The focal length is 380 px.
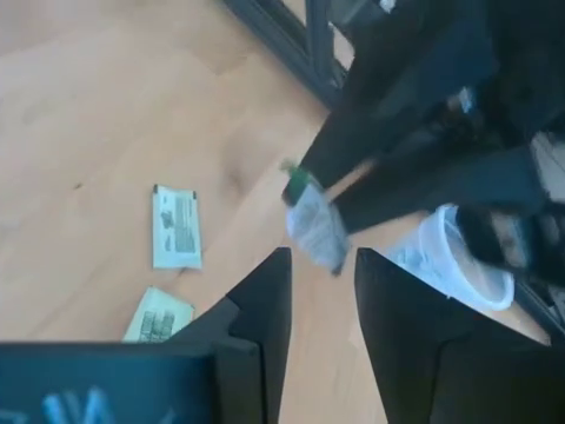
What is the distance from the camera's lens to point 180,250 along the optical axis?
0.27 metres

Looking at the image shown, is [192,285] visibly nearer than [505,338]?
No

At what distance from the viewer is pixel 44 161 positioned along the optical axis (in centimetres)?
24.1

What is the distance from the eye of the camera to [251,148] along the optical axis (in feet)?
1.18

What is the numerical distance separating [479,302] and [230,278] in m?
0.21

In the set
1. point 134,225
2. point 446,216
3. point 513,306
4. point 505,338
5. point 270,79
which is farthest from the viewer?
point 513,306

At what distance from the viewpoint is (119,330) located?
22.3cm

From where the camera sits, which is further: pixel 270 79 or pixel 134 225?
pixel 270 79

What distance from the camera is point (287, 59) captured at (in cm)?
45.5

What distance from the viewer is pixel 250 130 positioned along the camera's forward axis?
1.209ft

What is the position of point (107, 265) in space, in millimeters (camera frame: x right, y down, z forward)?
(-107, 33, 236)

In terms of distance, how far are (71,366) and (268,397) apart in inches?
1.56

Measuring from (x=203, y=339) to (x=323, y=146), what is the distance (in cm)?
9.2

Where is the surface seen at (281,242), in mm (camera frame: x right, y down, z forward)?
(-1, 25, 329)

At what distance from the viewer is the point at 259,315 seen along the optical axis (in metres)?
0.07

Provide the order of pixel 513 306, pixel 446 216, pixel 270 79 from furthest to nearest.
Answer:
1. pixel 513 306
2. pixel 270 79
3. pixel 446 216

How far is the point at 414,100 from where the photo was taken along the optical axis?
125mm

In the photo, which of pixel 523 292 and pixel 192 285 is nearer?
pixel 192 285

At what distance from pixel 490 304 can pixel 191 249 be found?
0.25 metres

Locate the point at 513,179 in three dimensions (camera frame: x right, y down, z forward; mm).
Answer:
(80, -11, 132)

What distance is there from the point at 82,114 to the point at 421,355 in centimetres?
28.0

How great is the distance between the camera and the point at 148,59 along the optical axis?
33.4cm

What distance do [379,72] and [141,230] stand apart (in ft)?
0.61
